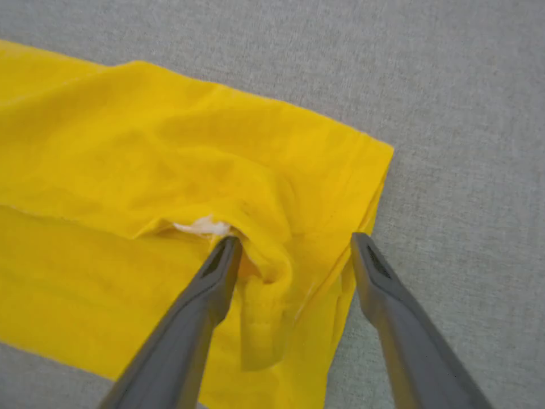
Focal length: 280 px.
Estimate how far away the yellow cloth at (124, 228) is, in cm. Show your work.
Real size: about 14.4 cm
Edges: (85, 369), (168, 71)
Size in pixels = sqrt((168 - 85)^2 + (369 - 71)^2) = 309 px
Depth = focal length * real size / size in pixels = 280 * 14.4 / 309 = 13.0 cm
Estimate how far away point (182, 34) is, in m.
0.15
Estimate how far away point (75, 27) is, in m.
0.16
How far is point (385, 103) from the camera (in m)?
0.15
